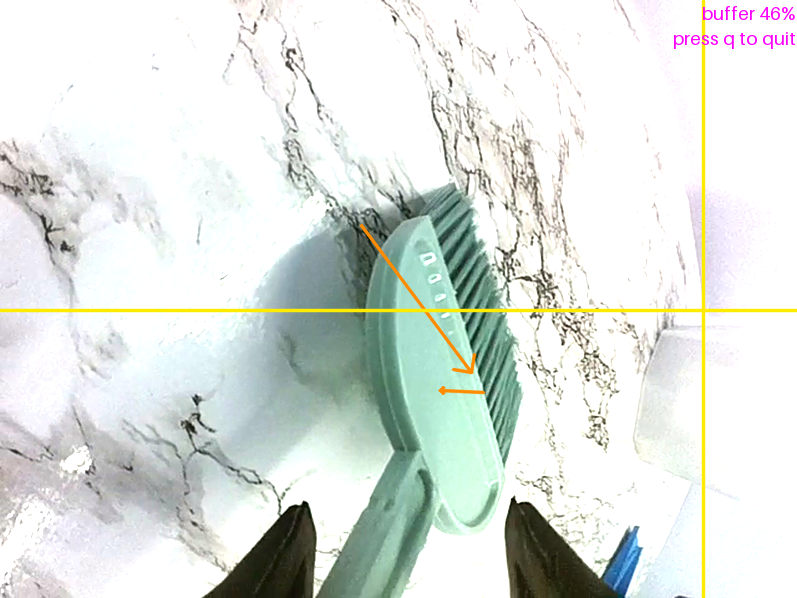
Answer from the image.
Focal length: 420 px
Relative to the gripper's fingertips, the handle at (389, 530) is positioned 5 millimetres left, 1 millimetre down and 0 millimetres back.
